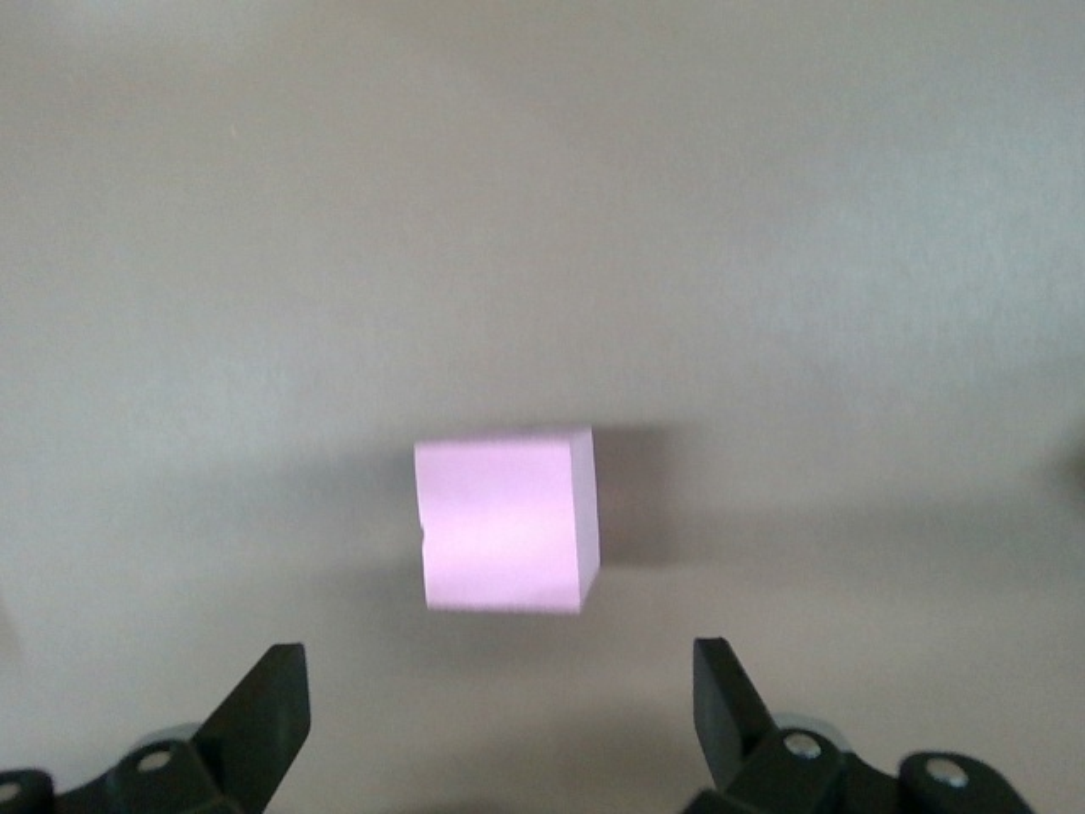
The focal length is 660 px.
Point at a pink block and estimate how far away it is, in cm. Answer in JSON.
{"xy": [506, 504], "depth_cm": 23.7}
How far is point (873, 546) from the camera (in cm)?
26.6
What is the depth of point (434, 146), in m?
0.29
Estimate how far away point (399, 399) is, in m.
0.30
